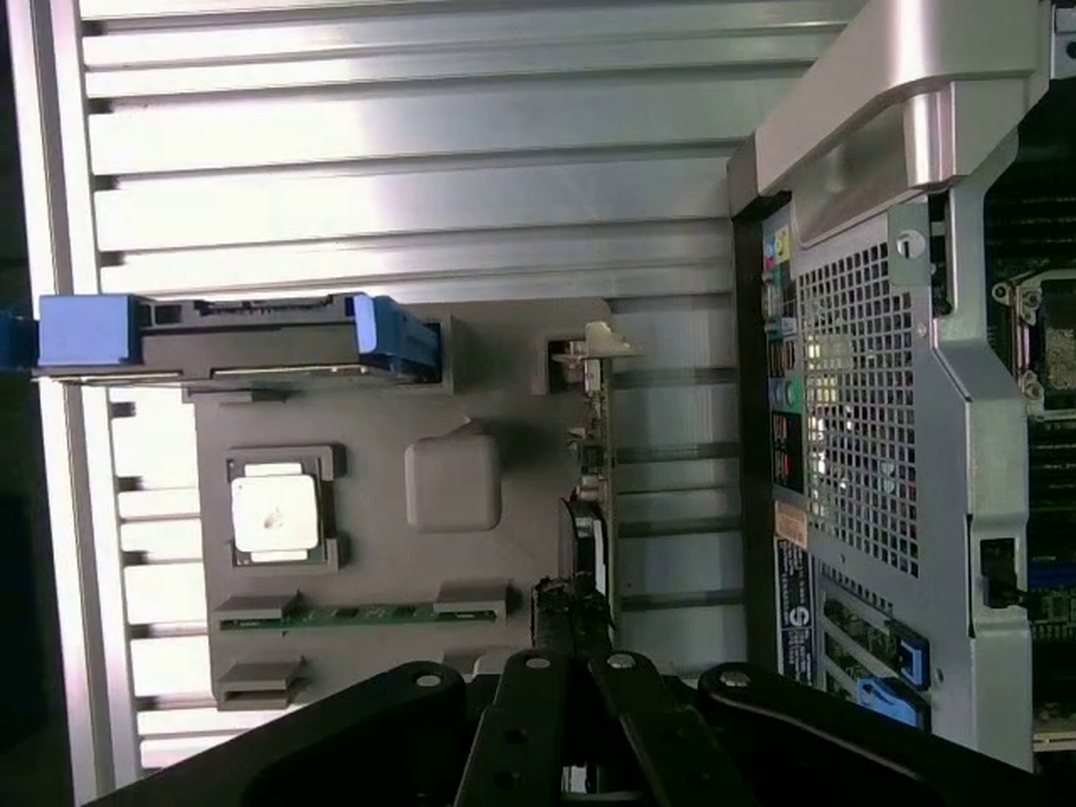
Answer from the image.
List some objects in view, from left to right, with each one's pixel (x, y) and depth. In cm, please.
green RAM stick: [384, 614], 33.3 cm
silver desktop computer case: [886, 298], 22.0 cm

